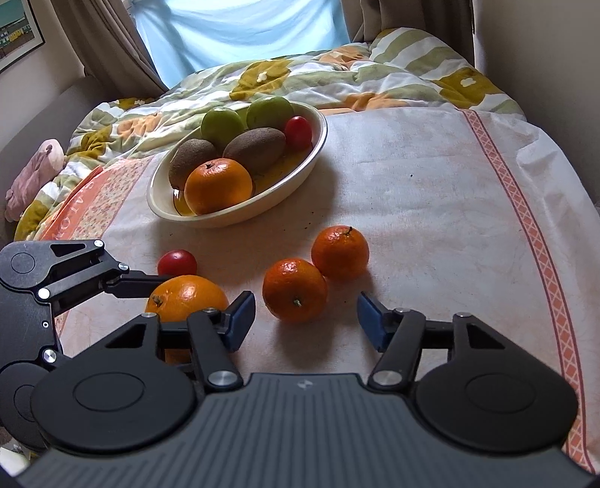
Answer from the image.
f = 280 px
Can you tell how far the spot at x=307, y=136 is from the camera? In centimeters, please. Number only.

26.8

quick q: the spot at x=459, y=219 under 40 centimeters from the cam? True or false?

true

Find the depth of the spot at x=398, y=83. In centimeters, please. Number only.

66.7

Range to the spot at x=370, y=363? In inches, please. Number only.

5.8

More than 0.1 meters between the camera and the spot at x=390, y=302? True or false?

true

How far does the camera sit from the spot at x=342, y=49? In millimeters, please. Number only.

998

